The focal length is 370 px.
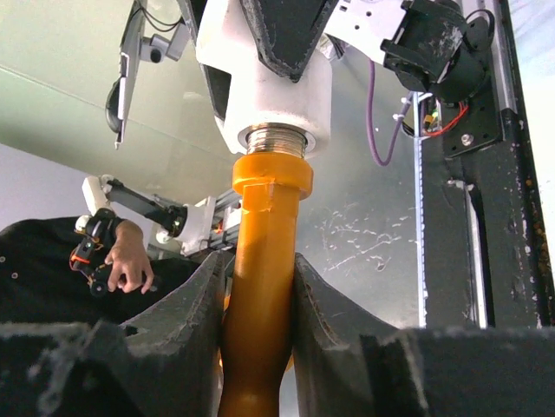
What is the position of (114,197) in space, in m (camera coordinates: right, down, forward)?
(-0.492, -0.033, 1.095)

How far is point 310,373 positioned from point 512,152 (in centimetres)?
45.6

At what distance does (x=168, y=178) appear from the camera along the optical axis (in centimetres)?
198.2

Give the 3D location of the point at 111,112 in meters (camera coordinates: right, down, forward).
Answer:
(-0.299, -0.172, 0.653)

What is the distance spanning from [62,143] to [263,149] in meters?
1.969

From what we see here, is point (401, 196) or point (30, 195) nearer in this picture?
point (401, 196)

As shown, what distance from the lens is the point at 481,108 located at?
1.559ft

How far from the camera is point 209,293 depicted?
9.7cm

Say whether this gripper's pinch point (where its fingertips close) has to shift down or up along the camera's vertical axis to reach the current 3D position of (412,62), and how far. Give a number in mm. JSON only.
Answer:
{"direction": "up", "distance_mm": 182}

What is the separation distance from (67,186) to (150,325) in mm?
2159

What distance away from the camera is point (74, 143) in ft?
5.794

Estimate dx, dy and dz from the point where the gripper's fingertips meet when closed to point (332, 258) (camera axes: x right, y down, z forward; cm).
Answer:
(9.9, 6.5, 47.7)

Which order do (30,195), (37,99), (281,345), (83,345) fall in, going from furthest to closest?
(30,195) > (37,99) > (281,345) > (83,345)

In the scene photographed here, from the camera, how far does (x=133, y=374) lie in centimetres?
4.6

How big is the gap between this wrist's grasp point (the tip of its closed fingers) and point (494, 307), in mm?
353

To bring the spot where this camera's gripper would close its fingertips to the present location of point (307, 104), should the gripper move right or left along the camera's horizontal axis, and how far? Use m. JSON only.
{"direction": "right", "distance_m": 0.018}

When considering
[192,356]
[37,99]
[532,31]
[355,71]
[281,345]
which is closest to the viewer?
[192,356]

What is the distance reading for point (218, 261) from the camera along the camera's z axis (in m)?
0.125

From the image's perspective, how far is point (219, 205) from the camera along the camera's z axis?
1.076 m

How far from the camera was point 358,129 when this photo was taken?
678mm

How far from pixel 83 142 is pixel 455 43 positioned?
1.753m

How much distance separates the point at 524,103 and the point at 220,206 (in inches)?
30.73

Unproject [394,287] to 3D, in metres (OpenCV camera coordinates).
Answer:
(0.156, 0.105, 0.508)

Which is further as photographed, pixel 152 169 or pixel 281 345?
pixel 152 169

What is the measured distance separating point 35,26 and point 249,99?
147.2 centimetres

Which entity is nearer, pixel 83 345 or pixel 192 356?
pixel 83 345

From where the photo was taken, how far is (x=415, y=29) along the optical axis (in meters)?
0.421
